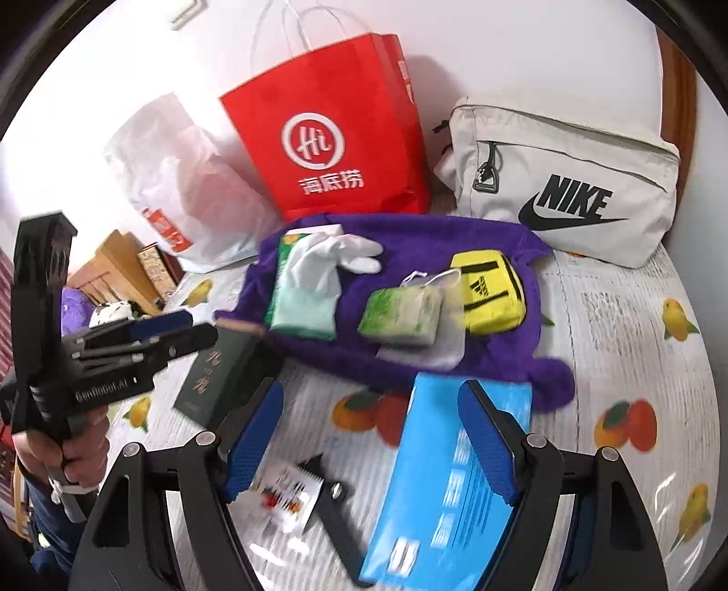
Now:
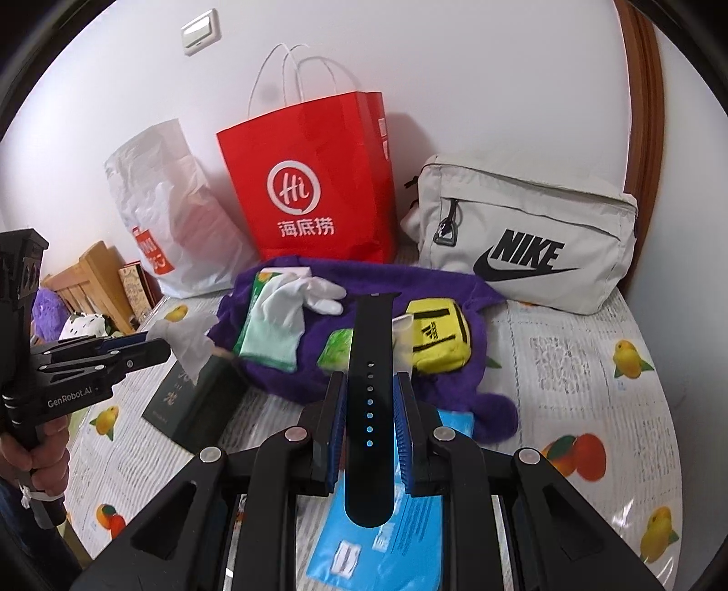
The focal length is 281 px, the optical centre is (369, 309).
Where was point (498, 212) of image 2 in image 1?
[541, 155]
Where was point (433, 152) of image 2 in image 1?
[461, 94]
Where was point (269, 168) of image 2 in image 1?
[283, 124]
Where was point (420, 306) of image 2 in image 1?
[465, 259]
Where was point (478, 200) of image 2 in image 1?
[519, 142]
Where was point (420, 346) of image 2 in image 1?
[470, 304]
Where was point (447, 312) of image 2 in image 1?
[496, 265]
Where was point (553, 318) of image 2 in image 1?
[602, 271]
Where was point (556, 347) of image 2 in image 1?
[607, 303]
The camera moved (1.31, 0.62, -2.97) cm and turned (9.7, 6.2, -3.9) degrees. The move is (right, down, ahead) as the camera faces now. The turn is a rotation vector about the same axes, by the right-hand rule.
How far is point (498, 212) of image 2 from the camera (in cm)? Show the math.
Match in image 1: (541, 155)
Lens distortion: too large to triangulate
Depth ≈ 30.7 cm
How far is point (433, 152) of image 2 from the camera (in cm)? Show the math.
Match in image 1: (461, 94)
Lens distortion: too large to triangulate
Depth ≈ 40.4 cm
